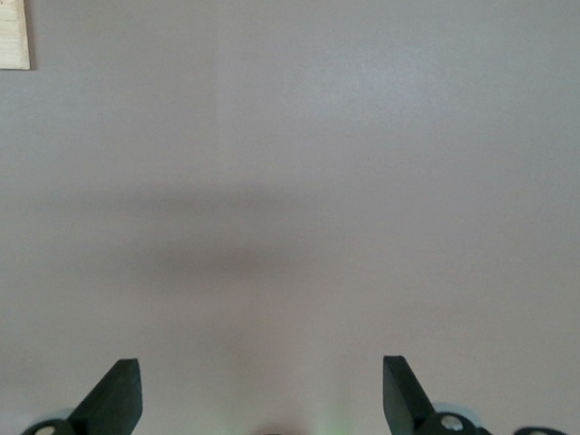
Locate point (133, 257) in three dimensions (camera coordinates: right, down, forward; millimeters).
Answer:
(-248, 64, 652)

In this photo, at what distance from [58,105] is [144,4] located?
19.6 cm

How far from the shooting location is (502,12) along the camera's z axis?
1.826 feet

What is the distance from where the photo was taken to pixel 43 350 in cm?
69.3

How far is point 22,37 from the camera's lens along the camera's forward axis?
582 mm

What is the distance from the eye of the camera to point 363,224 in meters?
0.627

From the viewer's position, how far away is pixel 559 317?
2.112 feet

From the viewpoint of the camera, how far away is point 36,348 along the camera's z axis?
0.692 m

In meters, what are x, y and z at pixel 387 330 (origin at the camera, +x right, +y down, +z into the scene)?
(0.157, 0.181, 0.661)

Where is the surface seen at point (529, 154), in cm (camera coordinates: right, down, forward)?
(34.9, -9.1, 59.5)

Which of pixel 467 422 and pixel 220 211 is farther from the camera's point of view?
pixel 220 211

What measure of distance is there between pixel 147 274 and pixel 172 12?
395mm

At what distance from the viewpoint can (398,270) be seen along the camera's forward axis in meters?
0.639

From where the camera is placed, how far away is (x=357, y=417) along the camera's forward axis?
0.696m

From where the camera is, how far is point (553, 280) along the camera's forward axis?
0.632 metres

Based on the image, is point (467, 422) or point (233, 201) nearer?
point (467, 422)

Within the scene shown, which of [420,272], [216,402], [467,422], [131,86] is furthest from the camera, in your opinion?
[216,402]

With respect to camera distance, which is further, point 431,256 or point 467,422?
point 431,256

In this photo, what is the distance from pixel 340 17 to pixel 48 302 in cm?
63.6

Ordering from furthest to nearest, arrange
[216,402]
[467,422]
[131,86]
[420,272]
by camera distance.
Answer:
[216,402] → [420,272] → [131,86] → [467,422]

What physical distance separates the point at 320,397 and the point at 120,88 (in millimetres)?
582

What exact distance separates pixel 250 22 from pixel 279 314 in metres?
0.440

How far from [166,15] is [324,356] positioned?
0.572m
